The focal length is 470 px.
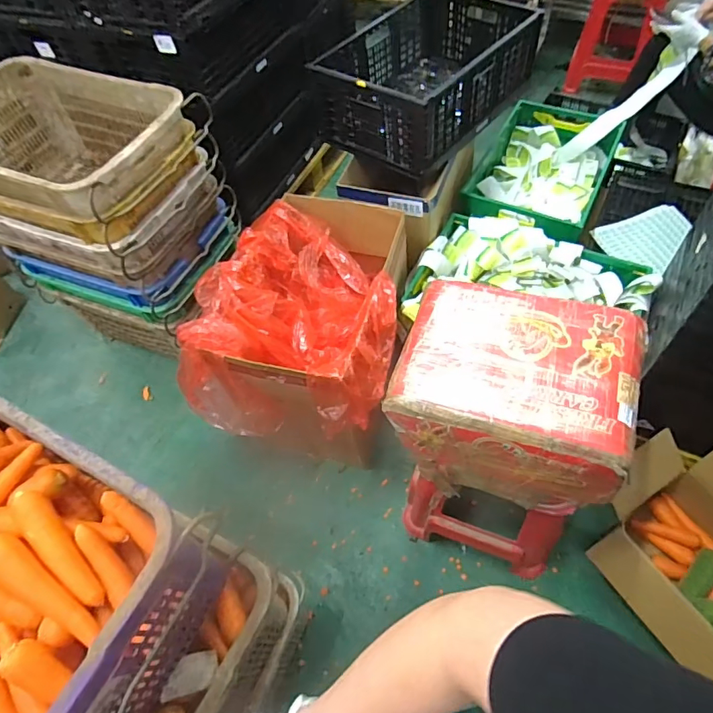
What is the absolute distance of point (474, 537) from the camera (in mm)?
1092

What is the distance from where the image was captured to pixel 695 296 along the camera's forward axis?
0.856m

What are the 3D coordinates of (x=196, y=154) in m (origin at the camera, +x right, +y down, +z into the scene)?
(-0.420, -0.533, 1.280)

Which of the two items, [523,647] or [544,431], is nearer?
[523,647]

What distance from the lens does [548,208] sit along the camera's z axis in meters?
1.465

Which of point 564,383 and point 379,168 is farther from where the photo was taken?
point 379,168

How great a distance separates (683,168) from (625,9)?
31.37 inches

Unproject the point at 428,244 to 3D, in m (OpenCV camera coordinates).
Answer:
(0.210, -0.321, 1.348)

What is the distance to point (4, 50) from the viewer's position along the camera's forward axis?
1.582 metres

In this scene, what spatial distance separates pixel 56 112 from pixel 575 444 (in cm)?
166.9

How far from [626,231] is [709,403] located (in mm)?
665

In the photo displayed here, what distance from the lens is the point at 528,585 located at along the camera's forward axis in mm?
1160

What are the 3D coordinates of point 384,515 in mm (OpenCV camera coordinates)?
(80, 440, 1299)

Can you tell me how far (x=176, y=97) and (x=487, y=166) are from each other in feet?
3.198

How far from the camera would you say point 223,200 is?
4.692ft

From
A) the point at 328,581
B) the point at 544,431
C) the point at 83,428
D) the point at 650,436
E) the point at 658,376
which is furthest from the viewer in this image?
the point at 83,428

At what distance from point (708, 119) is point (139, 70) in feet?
6.005

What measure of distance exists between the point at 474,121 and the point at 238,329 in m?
0.867

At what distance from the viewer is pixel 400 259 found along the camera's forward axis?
129.0 cm

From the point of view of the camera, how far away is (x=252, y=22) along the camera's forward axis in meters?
1.468

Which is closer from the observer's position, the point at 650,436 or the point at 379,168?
the point at 650,436

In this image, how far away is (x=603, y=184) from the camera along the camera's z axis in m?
1.561

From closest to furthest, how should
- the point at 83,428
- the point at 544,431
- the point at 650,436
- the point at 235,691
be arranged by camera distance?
the point at 544,431
the point at 235,691
the point at 650,436
the point at 83,428
